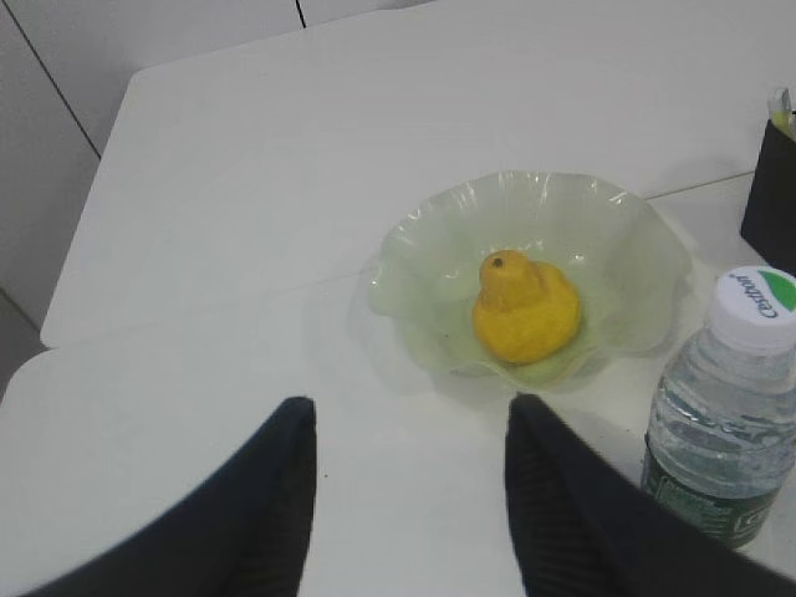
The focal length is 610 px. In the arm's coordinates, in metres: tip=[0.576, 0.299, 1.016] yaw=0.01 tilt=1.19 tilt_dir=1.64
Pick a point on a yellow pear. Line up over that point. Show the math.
Yellow pear: at (526, 310)
Spot straight below the gripper: below the picture
Offset right in the picture ≈ 0.053 m
Offset up in the picture ≈ 0.211 m
Picture right, in the arm's axes = (cos(yaw), sin(yaw)) = (cos(0.01), sin(0.01)) = (1.000, 0.010)
Picture up, in the arm's axes = (-sin(yaw), cos(yaw)) = (-0.010, 1.000)
Move = offset right · picture right + offset up · picture up = 0.053 · (1.000, 0.010) + 0.211 · (-0.010, 1.000) = (0.051, 0.212) m
New position = tip + move = (0.576, 0.299) + (0.051, 0.212) = (0.627, 0.511) m
Distance to move = √(0.051² + 0.212²) = 0.218 m
Lined up already (within 0.02 m)? 0.218 ≥ 0.02, so no
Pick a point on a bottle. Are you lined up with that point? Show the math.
Bottle: at (719, 457)
Spot straight below the gripper: below the picture
Offset right in the picture ≈ 0.113 m
Offset up in the picture ≈ 0.072 m
Picture right, in the arm's axes = (cos(yaw), sin(yaw)) = (cos(0.01), sin(0.01)) = (1.000, 0.010)
Picture up, in the arm's axes = (-sin(yaw), cos(yaw)) = (-0.010, 1.000)
Move = offset right · picture right + offset up · picture up = 0.113 · (1.000, 0.010) + 0.072 · (-0.010, 1.000) = (0.112, 0.073) m
New position = tip + move = (0.576, 0.299) + (0.112, 0.073) = (0.688, 0.372) m
Distance to move = √(0.112² + 0.073²) = 0.134 m
Lined up (within 0.02 m)? 0.134 ≥ 0.02, so no
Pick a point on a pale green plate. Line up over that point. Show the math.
Pale green plate: at (578, 223)
Spot straight below the gripper: below the picture
Offset right in the picture ≈ 0.111 m
Offset up in the picture ≈ 0.326 m
Picture right, in the arm's axes = (cos(yaw), sin(yaw)) = (cos(0.01), sin(0.01)) = (1.000, 0.010)
Picture up, in the arm's axes = (-sin(yaw), cos(yaw)) = (-0.010, 1.000)
Move = offset right · picture right + offset up · picture up = 0.111 · (1.000, 0.010) + 0.326 · (-0.010, 1.000) = (0.108, 0.327) m
New position = tip + move = (0.576, 0.299) + (0.108, 0.327) = (0.684, 0.626) m
Distance to move = √(0.108² + 0.327²) = 0.344 m
Lined up already (within 0.02 m)? 0.344 ≥ 0.02, so no
